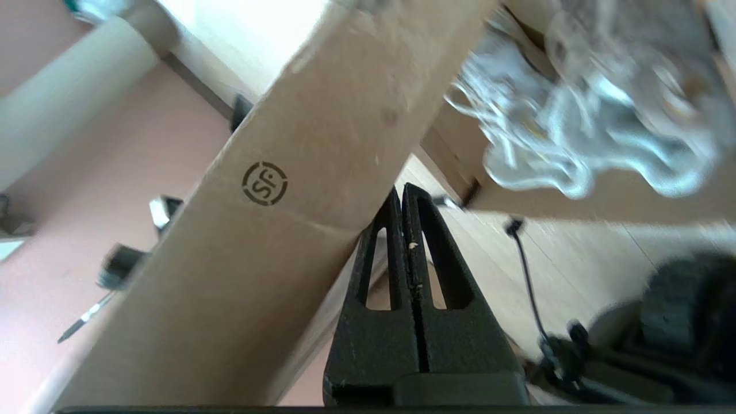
depth of the point at (569, 169)
Answer: 0.326 metres.
depth of the point at (715, 373)
Answer: 0.371 metres.
depth of the point at (537, 122)
Answer: 0.314 metres.
depth of the point at (623, 347)
Answer: 0.444 metres.
